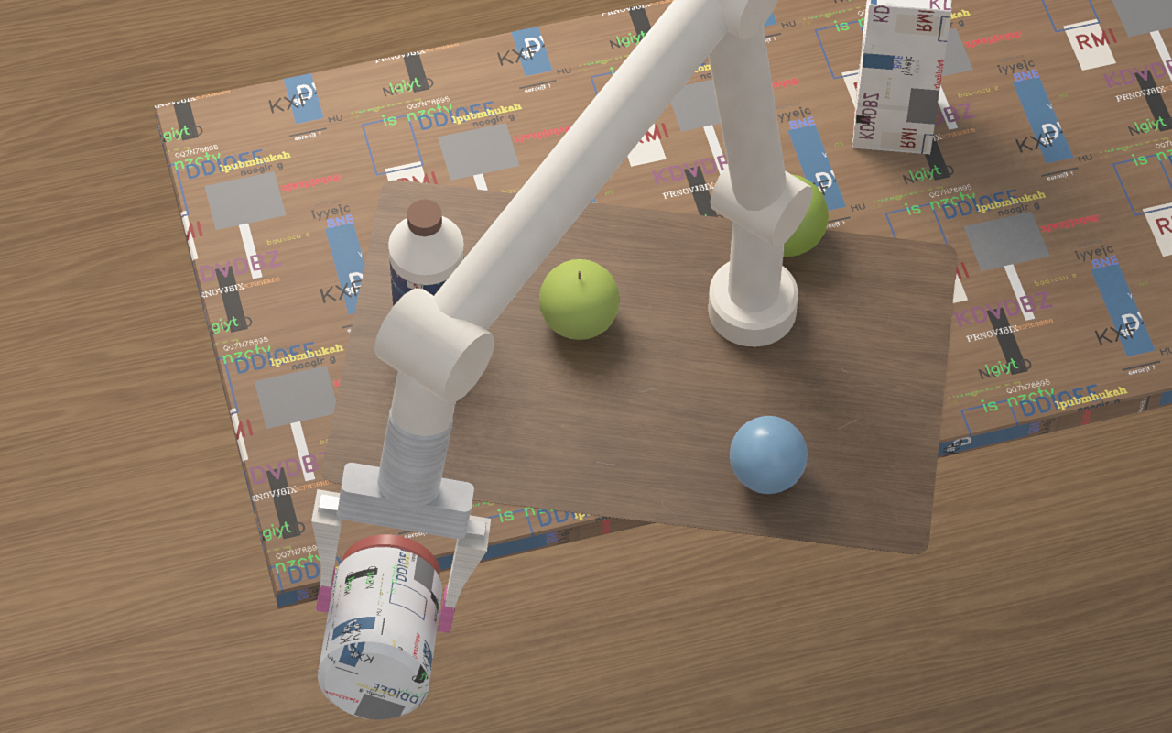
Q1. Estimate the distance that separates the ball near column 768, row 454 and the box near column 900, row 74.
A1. The distance is about 0.39 metres.

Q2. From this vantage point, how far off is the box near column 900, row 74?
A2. Roughly 3.11 metres from the viewpoint.

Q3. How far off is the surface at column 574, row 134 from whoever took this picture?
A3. That's 2.58 metres.

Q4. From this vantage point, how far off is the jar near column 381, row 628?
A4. The camera is 2.69 metres from the jar near column 381, row 628.

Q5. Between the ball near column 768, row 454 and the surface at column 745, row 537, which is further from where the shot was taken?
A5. The surface at column 745, row 537 lies farther out.

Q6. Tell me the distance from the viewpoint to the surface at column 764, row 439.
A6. The surface at column 764, row 439 sits about 2.96 metres away.

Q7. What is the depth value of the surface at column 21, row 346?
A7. About 4.05 metres.

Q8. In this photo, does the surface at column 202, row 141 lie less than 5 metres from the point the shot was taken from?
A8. yes

